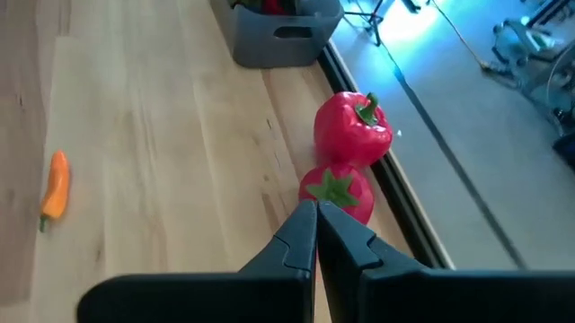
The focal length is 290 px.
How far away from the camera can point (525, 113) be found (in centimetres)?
226.6

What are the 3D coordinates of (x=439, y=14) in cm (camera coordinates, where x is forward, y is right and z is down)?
(286.0, 144.7, -147.0)

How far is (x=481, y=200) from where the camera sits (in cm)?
160.9

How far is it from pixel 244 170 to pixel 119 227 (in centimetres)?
12.1

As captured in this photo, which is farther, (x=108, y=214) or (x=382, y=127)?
(x=382, y=127)

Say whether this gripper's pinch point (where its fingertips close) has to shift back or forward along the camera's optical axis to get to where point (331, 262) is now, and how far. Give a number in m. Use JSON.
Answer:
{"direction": "back", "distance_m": 0.027}

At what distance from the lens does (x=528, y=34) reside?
2839 mm

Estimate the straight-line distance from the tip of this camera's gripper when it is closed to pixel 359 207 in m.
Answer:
0.144

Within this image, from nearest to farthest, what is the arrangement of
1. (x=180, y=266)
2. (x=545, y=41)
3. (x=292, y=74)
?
1. (x=180, y=266)
2. (x=292, y=74)
3. (x=545, y=41)

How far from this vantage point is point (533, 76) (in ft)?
8.476

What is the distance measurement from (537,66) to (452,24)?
855 mm

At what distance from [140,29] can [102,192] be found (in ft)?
0.751

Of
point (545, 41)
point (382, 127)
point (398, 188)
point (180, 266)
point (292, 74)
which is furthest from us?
point (545, 41)

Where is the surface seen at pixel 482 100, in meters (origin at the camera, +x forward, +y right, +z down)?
(2.198, 1.433, -0.479)

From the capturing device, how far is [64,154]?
24.2 centimetres

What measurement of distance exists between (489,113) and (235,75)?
2.331m

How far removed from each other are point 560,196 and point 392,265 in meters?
2.441

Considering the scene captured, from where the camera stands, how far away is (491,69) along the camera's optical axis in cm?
249.9

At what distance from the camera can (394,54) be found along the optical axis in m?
2.213

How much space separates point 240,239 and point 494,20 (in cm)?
394.1

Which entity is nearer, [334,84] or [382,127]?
[382,127]

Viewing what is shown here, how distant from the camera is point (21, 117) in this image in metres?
0.261

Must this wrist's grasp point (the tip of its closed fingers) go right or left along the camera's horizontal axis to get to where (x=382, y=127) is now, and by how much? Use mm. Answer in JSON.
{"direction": "right", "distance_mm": 77}

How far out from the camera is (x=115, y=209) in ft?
0.797

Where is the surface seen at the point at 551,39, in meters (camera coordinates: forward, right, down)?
(2.876, 2.565, -1.237)

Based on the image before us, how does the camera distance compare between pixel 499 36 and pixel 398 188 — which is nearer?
pixel 398 188

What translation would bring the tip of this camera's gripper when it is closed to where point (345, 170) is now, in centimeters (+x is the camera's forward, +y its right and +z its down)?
(14.4, 3.4, -1.2)
